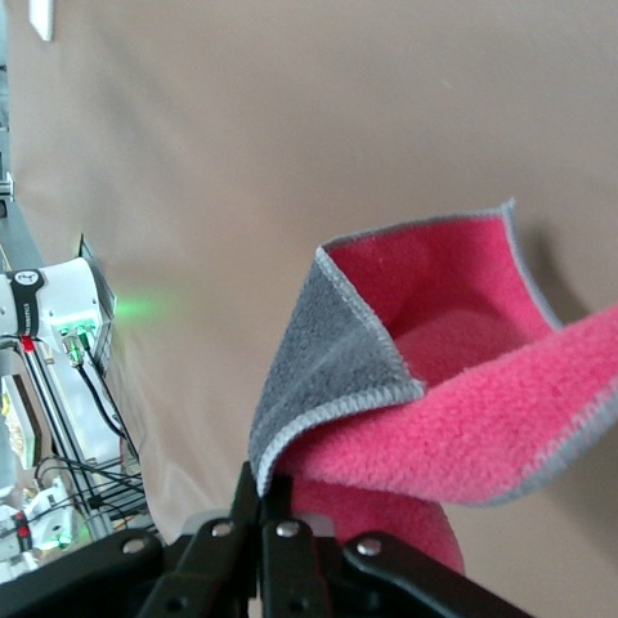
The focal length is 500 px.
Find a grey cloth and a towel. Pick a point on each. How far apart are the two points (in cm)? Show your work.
Grey cloth: at (339, 366), depth ~ 14.7 cm
Towel: at (424, 301), depth ~ 23.4 cm
Gap across the image ~ 5.1 cm
Depth gap = 23.4 - 14.7 = 8.7 cm
Distance = sqrt(gap across the image**2 + depth gap**2) = sqrt(5.1**2 + 8.7**2) = 10.1 cm
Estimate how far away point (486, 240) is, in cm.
25.5
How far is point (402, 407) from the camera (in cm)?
13.2
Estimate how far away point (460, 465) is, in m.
0.118
